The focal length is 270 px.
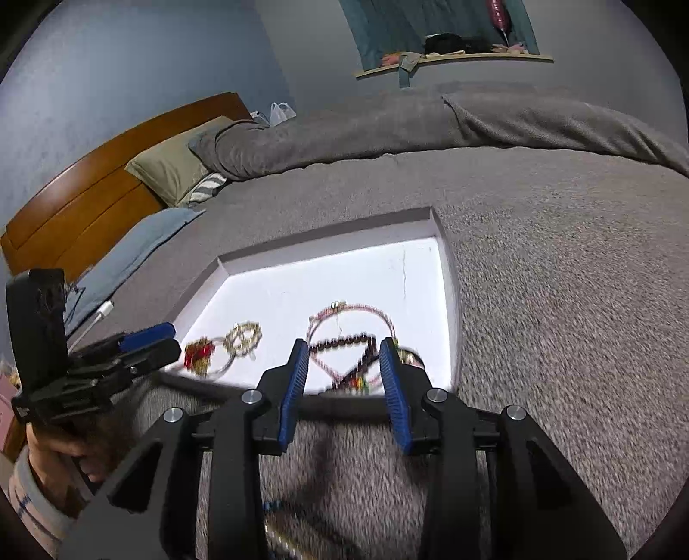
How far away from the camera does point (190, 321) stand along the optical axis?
288 millimetres

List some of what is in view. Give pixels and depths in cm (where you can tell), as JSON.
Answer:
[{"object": "white tray", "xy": [448, 259], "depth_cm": 19.0}, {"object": "bed", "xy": [559, 279], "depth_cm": 15.8}, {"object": "tangled bracelets", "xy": [353, 346]}]

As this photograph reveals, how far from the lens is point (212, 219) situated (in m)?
0.677

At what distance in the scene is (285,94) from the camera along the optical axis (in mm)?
1876

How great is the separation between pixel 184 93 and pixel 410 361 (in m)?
1.885

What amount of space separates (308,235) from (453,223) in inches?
6.38

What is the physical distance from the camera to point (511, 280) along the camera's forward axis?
180mm

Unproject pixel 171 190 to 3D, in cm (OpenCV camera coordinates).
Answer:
(-76.3, -41.4, 96.5)

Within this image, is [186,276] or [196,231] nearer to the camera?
[186,276]

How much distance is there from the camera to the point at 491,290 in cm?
18.1

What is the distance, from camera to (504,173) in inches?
13.05

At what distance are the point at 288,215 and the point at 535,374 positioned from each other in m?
0.447

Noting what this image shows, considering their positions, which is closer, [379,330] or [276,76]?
[379,330]

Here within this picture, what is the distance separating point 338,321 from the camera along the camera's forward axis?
213mm

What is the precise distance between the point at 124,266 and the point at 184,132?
893mm

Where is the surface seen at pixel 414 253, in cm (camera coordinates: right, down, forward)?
(7.0, -2.8, 24.8)

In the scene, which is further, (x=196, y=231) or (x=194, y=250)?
(x=196, y=231)

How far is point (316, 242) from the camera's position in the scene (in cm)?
29.5
